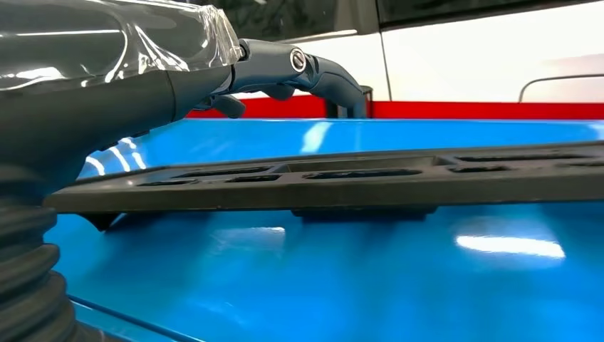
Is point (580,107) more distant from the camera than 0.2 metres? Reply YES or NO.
YES
